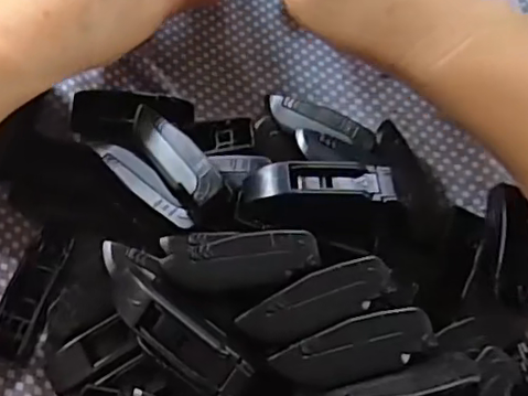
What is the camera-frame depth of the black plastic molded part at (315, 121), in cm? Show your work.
Opposite edges: (267, 106), (375, 135)
True size parallel to the image plane: about 4.9 cm
Size in pixels = sqrt((375 - 267)^2 + (135 - 106)^2) = 112 px
Focal length: about 630 px
Distance = focal length * true size / size in pixels = 630 * 4.9 / 112 = 27.6 cm
